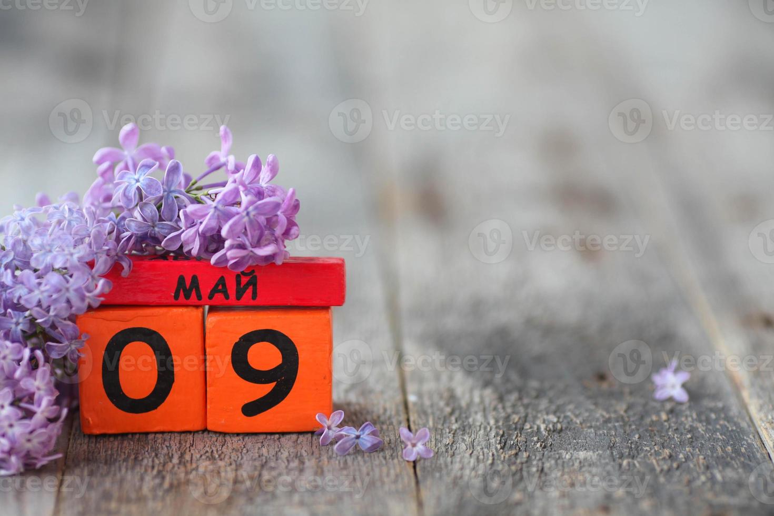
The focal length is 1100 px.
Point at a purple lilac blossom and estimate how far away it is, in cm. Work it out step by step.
Position in the image: (358, 438)
Endpoints: (336, 443), (378, 436)
Size in pixels = sqrt((378 - 336)^2 + (443 - 436)^2) = 43 px
Real size: about 1.7 cm
Depth = focal length * real size / size in pixels = 1100 * 1.7 / 43 = 43.5 cm
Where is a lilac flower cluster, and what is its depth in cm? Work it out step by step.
Position in the image: (194, 206)
Endpoints: (95, 181), (298, 229)
Size in pixels = sqrt((298 - 95)^2 + (229 - 181)^2) = 209 px
Real size: about 8.1 cm
Depth = focal length * real size / size in pixels = 1100 * 8.1 / 209 = 42.6 cm
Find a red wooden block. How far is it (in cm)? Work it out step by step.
Position in the image: (227, 283)
Endpoints: (113, 283), (344, 283)
Size in pixels = 344 - 113 = 231 px
Real size: about 9.1 cm
Depth = focal length * real size / size in pixels = 1100 * 9.1 / 231 = 43.3 cm
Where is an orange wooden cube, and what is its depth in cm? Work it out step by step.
Position in the image: (142, 370)
Endpoints: (99, 433), (184, 306)
Size in pixels = sqrt((184 - 99)^2 + (433 - 306)^2) = 153 px
Real size: about 6.1 cm
Depth = focal length * real size / size in pixels = 1100 * 6.1 / 153 = 43.9 cm
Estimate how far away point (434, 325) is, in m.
0.58
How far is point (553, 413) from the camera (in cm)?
47.4
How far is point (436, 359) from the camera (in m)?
0.54
